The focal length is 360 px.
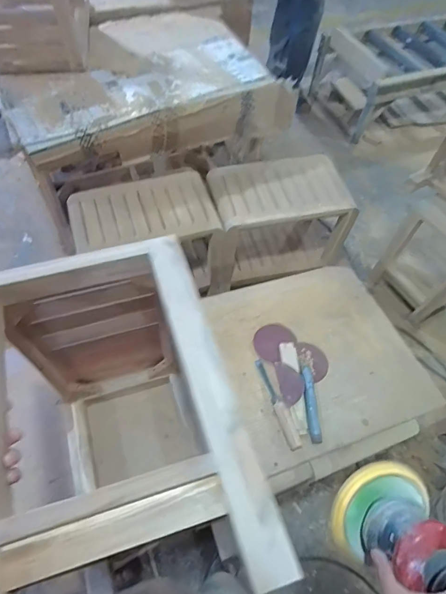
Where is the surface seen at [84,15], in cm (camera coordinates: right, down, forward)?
(-52.0, -104.2, 141.8)

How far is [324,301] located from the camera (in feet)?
3.621

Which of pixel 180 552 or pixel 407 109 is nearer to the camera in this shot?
pixel 180 552

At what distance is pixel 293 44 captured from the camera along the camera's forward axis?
7.720 ft

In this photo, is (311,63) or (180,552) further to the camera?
(311,63)

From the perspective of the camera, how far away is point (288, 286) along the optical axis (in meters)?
1.144

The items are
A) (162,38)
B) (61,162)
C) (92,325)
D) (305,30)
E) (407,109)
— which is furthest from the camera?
(407,109)

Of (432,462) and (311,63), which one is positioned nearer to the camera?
(432,462)

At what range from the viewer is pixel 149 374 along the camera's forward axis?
87.6cm

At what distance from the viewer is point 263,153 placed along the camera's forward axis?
6.988ft

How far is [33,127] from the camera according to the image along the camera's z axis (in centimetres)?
111.9

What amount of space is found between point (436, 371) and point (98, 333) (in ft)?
4.249

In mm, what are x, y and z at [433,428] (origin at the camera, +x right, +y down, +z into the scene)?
(775, 491, 1343)

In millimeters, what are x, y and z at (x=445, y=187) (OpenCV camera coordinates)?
(795, -385, 1386)

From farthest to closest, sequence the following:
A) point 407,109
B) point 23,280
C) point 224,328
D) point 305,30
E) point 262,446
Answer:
point 407,109
point 305,30
point 224,328
point 262,446
point 23,280

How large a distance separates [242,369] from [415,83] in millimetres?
1963

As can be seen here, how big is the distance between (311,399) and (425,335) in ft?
3.267

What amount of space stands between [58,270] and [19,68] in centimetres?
110.2

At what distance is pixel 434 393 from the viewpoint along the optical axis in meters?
0.920

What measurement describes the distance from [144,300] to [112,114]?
79.9cm

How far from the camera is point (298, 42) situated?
2.320m

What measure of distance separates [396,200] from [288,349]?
4.713 feet

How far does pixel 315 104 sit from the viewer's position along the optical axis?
244.5 cm
